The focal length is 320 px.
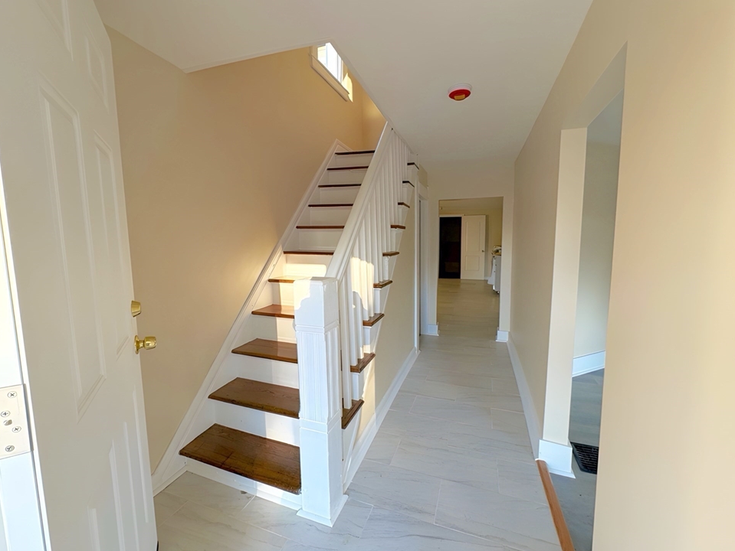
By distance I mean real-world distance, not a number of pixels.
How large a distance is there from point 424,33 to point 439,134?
4.38 feet

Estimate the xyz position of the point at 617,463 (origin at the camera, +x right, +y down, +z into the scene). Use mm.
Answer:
(724, 543, 921)

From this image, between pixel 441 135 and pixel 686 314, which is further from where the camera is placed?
pixel 441 135

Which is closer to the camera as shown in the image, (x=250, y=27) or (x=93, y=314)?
(x=93, y=314)

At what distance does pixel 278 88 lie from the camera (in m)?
2.51

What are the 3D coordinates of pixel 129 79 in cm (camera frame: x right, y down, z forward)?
(-107, -88, 142)

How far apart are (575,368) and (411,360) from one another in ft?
5.52

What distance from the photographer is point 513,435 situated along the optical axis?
2156 mm

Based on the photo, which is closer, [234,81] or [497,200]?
[234,81]

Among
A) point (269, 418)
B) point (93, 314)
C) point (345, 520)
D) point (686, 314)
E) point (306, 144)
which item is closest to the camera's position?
point (686, 314)

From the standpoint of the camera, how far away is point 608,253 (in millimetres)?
3144

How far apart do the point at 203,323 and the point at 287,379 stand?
0.61 m

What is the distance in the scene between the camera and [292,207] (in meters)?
2.72

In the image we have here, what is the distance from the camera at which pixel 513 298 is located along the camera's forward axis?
3.56m

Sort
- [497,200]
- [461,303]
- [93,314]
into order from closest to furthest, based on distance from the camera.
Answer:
[93,314], [497,200], [461,303]

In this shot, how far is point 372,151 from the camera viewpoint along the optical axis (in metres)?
3.51

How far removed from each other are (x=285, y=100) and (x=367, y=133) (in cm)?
218

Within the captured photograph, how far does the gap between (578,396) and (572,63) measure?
104 inches

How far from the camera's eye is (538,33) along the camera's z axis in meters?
1.28

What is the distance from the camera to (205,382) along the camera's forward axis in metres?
1.91

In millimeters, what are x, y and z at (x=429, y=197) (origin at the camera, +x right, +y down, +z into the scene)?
(813, -1017, 4097)

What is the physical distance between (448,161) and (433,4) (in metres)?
2.56

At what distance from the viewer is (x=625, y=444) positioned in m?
0.88
